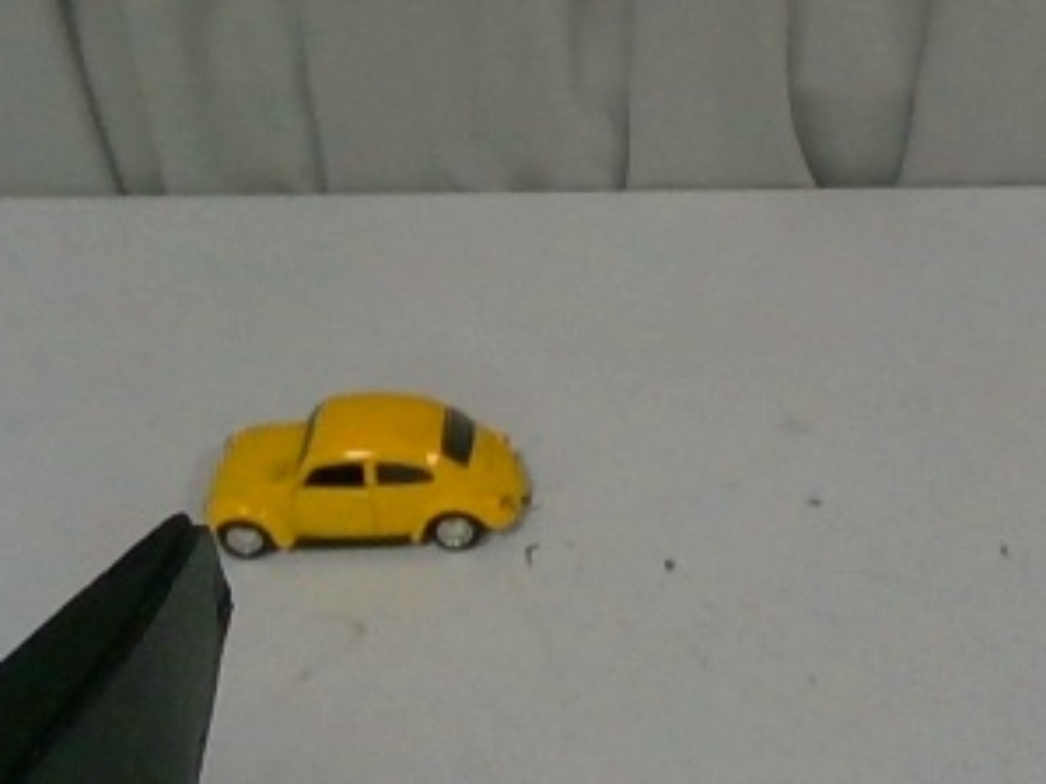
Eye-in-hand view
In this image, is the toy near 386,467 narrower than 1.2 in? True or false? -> false
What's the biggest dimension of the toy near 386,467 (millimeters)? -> 98 mm
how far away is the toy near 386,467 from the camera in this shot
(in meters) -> 0.430 m
